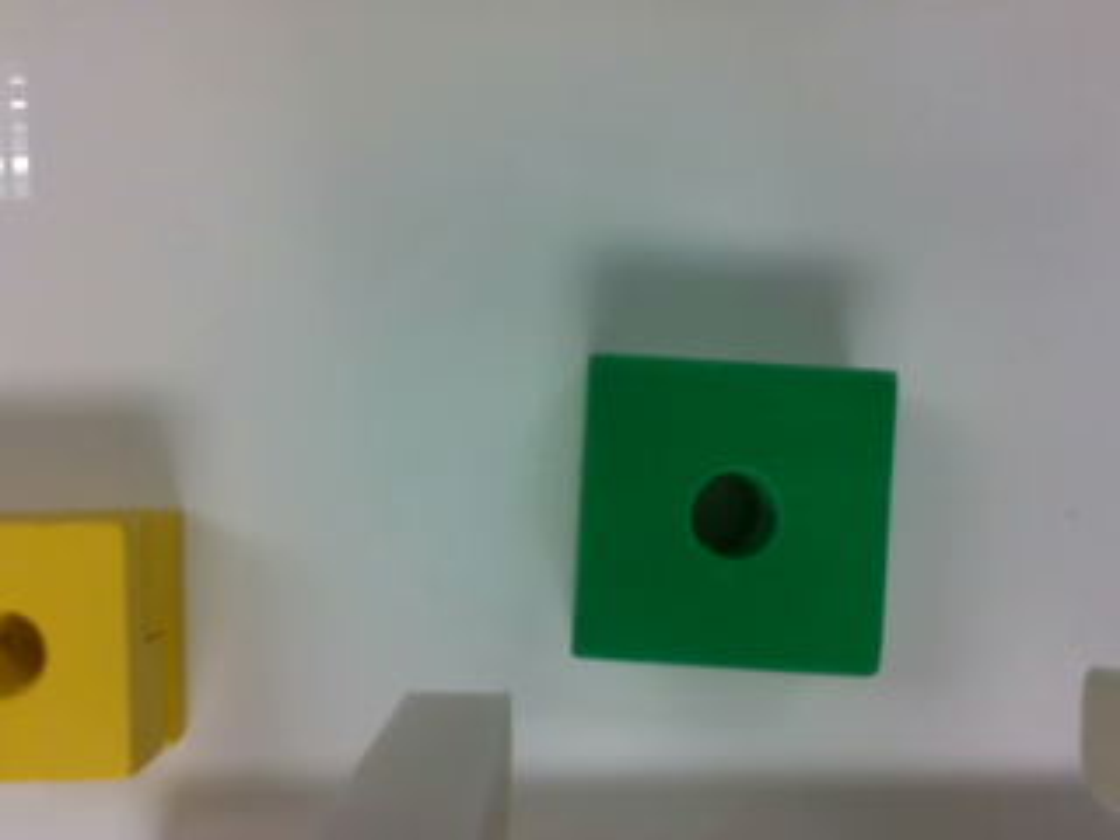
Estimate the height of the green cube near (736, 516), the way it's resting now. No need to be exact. approx. 30 millimetres
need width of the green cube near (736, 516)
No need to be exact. approx. 59 millimetres
